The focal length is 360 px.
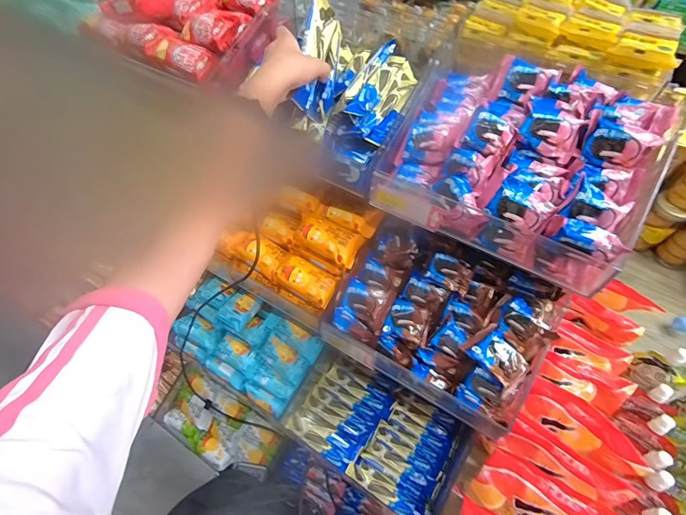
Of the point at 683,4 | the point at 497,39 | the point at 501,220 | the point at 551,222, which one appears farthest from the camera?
the point at 683,4

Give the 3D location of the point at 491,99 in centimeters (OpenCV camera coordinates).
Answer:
(21.7, -22.9, 52.4)

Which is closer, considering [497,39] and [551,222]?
[551,222]

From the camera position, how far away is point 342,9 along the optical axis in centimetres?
81.1

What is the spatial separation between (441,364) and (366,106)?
37.3cm

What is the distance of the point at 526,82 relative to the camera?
492 millimetres

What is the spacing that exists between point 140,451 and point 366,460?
98.6 centimetres

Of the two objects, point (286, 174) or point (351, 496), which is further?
point (351, 496)

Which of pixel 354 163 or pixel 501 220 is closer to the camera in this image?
pixel 501 220

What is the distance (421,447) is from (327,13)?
0.744m

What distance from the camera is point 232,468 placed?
515 mm

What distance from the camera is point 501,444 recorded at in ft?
1.709

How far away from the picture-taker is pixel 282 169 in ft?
1.974

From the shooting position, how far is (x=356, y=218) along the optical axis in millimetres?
572

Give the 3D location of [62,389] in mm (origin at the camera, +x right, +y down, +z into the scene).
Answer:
(-171, 81, 220)

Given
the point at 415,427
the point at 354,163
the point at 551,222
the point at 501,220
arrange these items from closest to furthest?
the point at 551,222 < the point at 501,220 < the point at 354,163 < the point at 415,427

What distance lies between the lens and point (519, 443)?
1.686 ft

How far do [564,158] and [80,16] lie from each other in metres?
0.848

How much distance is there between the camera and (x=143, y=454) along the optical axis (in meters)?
1.247

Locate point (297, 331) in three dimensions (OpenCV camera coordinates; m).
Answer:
(-0.083, 0.135, 0.658)

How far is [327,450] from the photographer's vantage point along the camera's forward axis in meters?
0.662

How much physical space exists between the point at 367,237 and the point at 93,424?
16.38 inches

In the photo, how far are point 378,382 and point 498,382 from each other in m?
0.309
